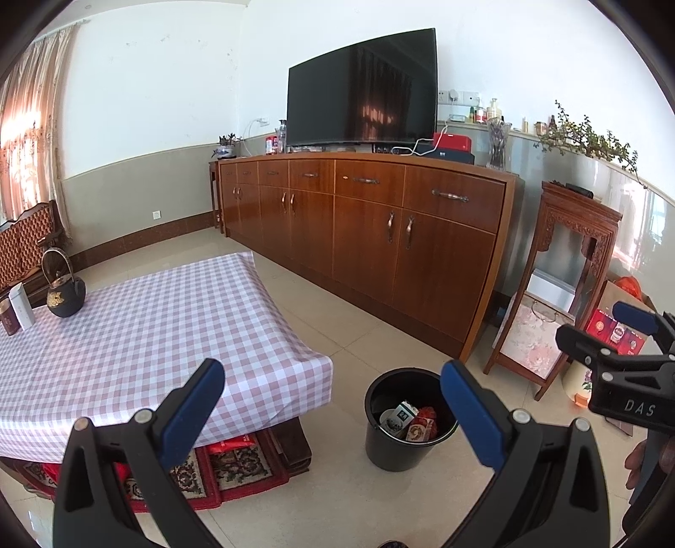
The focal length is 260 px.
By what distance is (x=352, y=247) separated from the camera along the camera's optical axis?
4.018ft

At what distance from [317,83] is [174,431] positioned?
186.4cm

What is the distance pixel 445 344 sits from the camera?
100.5 cm

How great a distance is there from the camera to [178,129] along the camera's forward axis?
200.6cm

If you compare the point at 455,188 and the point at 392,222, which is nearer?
the point at 455,188

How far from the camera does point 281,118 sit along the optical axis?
6.170 ft

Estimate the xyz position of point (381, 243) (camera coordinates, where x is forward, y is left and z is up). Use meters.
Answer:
(1.089, -0.220, 0.193)

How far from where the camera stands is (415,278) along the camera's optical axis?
3.342ft

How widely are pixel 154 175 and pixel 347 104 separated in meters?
2.098

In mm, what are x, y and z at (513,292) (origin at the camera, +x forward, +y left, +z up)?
(1074, -930, -26)

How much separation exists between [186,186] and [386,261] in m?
2.408

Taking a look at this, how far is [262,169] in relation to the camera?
1574 millimetres

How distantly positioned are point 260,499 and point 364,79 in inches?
73.00

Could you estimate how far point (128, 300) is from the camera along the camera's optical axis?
1.733 feet

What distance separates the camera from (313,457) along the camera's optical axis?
2.096 feet

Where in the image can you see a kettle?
(65,297)

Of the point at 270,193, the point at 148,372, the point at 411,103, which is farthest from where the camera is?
the point at 270,193

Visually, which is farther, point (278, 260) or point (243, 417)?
point (278, 260)

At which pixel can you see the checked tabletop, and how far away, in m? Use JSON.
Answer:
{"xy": [139, 333], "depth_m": 0.417}
